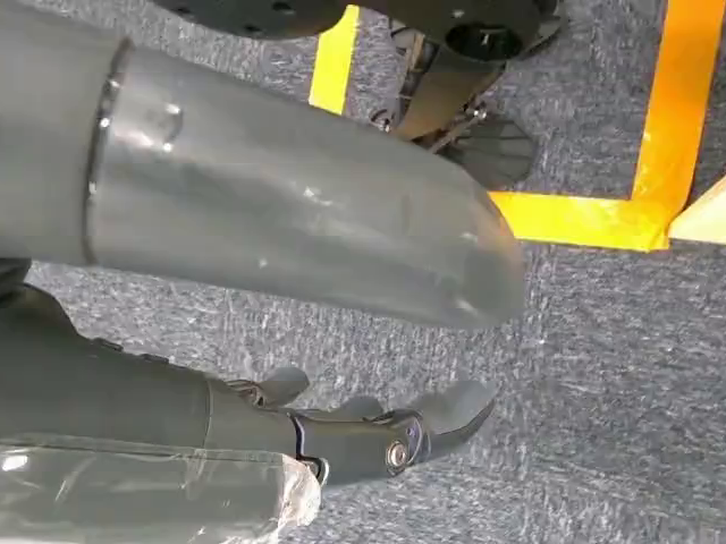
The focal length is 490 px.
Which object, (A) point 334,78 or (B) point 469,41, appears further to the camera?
(A) point 334,78

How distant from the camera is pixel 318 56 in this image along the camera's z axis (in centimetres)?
78.0

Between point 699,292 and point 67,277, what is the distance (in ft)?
3.373

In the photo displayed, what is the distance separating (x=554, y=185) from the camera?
64.8 cm

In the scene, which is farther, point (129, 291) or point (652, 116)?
point (129, 291)

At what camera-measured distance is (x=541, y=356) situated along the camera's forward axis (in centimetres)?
63.8

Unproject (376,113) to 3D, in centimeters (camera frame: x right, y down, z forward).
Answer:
(1.9, -23.5, 72.9)

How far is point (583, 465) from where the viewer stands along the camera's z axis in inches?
24.10

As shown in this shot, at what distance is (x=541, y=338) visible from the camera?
0.640 metres

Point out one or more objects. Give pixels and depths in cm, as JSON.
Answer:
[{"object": "grey carpet", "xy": [650, 375], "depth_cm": 59.3}]

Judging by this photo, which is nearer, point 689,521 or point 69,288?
point 689,521

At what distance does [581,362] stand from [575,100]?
341mm

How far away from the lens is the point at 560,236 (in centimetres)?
64.0

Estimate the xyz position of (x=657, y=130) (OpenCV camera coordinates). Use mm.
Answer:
(367, -177, 611)

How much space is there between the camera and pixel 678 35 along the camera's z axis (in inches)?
23.97

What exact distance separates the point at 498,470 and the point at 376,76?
23.33 inches

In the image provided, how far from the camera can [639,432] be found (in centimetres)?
59.3

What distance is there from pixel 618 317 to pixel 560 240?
0.119 meters
